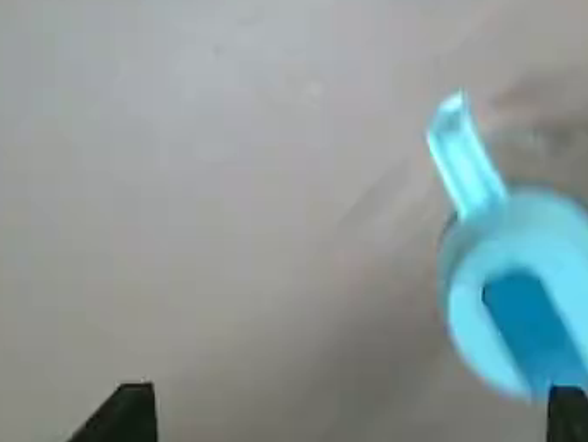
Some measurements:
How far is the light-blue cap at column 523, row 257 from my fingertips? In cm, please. 11.1
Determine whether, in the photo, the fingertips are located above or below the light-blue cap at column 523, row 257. below
